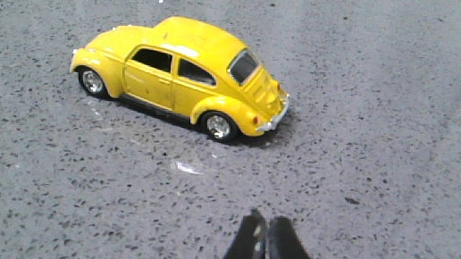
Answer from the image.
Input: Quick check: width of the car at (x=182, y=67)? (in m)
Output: 0.047 m
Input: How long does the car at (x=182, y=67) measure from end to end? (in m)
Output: 0.104 m
